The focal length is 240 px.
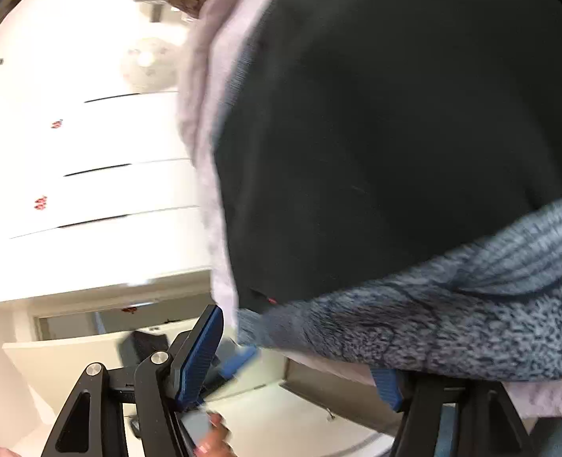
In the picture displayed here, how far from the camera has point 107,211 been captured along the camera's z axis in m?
1.17

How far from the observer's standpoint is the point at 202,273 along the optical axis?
1360mm

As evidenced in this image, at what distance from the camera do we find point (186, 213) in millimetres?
1355

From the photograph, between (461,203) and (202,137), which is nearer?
(461,203)

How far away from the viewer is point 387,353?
8.3cm

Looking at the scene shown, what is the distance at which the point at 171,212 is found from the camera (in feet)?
4.35

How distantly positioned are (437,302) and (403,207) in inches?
1.74

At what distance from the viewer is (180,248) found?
4.251 ft

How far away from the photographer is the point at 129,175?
128.0 centimetres

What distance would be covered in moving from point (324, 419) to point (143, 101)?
2.60 meters

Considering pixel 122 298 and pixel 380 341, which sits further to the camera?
pixel 122 298

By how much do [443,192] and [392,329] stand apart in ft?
0.20

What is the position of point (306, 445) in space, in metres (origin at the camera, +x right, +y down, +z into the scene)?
(0.136, 1.228, 0.969)

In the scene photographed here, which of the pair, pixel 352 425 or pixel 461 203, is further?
pixel 352 425

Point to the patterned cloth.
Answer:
(473, 304)

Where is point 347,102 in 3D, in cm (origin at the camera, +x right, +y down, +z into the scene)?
(3.5, -7.0, 11.7)

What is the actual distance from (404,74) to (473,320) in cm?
10.7

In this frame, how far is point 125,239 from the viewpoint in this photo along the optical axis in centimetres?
118.3
